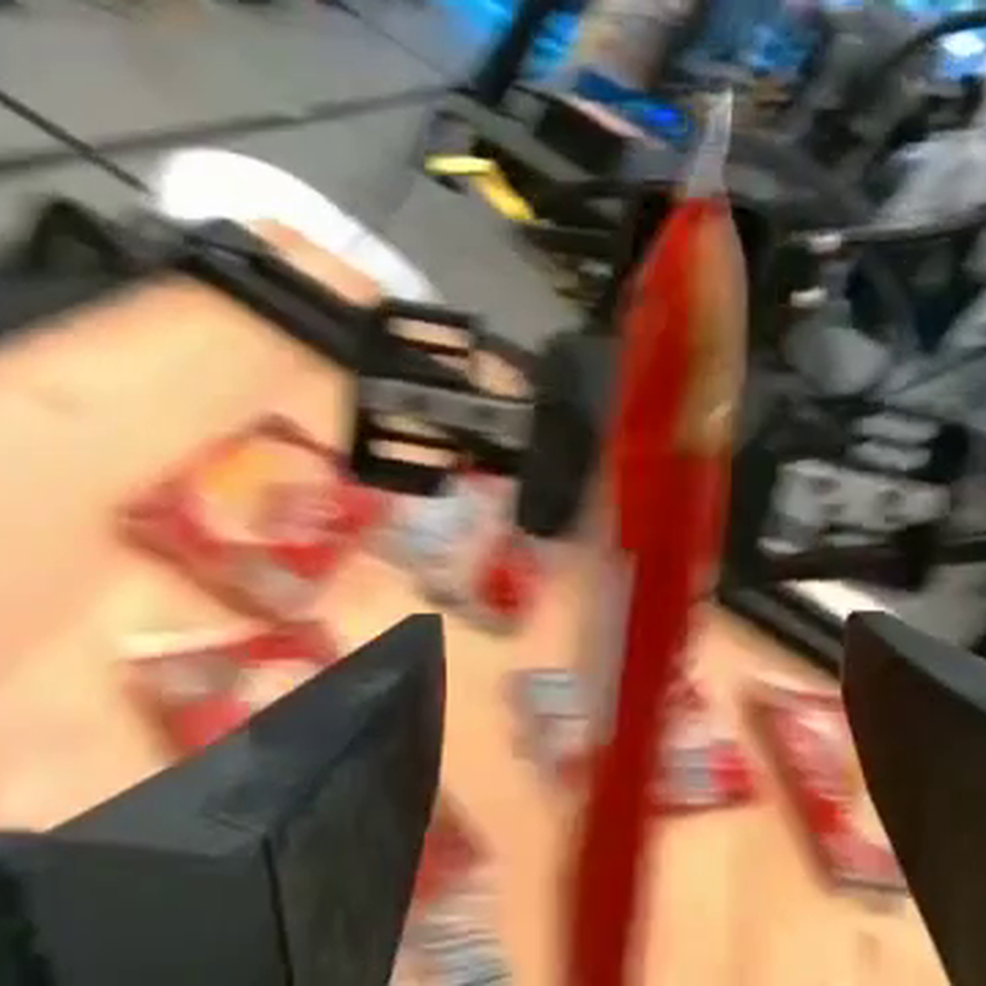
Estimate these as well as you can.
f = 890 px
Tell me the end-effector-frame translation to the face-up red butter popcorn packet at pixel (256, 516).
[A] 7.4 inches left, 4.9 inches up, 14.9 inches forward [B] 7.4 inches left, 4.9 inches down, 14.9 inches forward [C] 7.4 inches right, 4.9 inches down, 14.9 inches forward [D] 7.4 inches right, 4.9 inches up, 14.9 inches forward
B
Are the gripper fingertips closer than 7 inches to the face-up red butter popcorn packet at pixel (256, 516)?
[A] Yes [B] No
B
